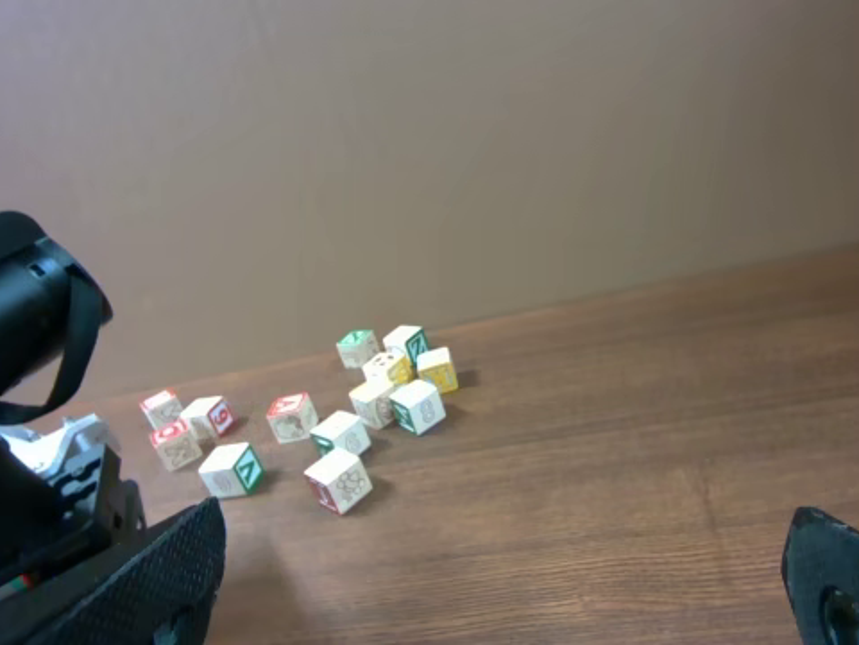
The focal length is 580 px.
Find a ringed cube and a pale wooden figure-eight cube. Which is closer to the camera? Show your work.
Ringed cube: pixel (229, 468), depth ~ 43.7 cm
Pale wooden figure-eight cube: pixel (337, 473), depth ~ 39.6 cm
Depths: 39.6 < 43.7
Closer: pale wooden figure-eight cube
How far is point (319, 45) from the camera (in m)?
0.53
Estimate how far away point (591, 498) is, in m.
0.36
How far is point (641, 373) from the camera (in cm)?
46.9
